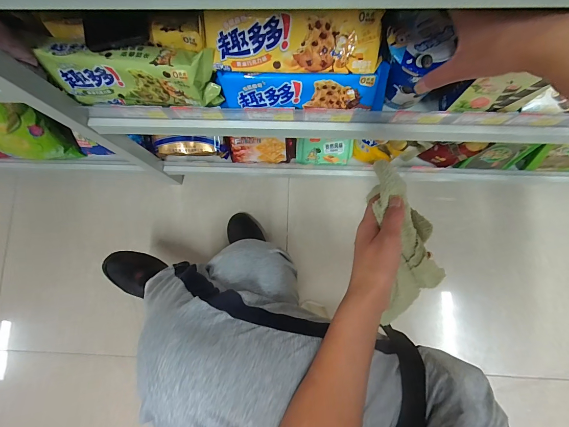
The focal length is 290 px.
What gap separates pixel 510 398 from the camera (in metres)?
0.754

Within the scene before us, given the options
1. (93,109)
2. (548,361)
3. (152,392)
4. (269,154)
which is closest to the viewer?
(152,392)

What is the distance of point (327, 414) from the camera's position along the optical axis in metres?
0.222

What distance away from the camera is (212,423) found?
23.3 cm

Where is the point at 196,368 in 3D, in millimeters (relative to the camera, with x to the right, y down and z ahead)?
(-69, 123, 232)

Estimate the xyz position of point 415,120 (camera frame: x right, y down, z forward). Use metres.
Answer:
(0.190, -0.135, 0.425)

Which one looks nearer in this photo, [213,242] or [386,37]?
[386,37]

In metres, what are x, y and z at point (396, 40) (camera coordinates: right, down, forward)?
(0.128, -0.199, 0.337)

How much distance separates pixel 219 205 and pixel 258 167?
20.7 centimetres

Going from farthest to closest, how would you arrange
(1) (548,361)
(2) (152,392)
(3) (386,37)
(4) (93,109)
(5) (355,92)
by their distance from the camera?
(1) (548,361) → (4) (93,109) → (5) (355,92) → (3) (386,37) → (2) (152,392)

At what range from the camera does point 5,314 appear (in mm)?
883

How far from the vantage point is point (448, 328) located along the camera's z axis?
76.9cm

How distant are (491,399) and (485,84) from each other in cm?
35.7

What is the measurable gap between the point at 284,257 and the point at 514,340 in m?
0.761

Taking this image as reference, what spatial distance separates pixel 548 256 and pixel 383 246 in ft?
2.636

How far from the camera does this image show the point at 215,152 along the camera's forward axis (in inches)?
26.88

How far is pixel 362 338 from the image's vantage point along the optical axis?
0.259 meters

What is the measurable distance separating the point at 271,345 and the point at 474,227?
753mm

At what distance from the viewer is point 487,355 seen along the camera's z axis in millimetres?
762

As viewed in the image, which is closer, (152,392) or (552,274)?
(152,392)

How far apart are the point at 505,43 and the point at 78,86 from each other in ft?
1.616

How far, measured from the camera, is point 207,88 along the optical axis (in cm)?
39.9
